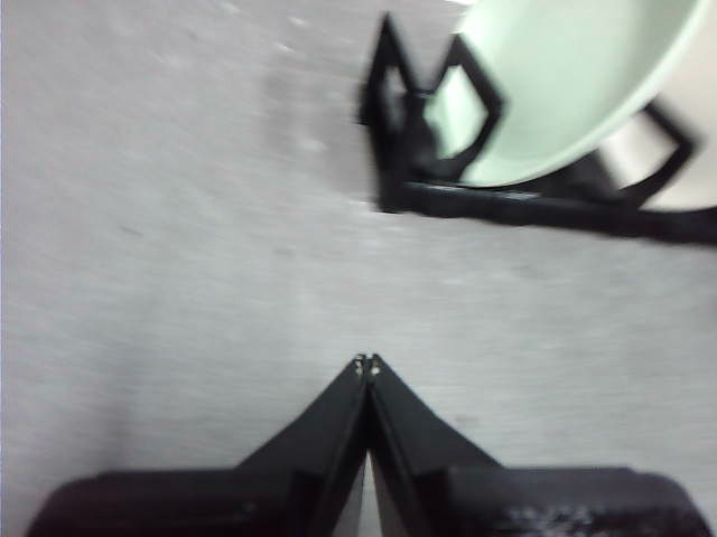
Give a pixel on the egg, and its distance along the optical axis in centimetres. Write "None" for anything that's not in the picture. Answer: None
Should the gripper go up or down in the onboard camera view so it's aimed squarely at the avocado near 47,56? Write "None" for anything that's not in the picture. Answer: None
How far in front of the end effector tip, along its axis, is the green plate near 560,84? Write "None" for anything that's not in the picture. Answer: 22 cm
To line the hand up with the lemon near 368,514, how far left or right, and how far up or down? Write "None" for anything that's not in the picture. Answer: None
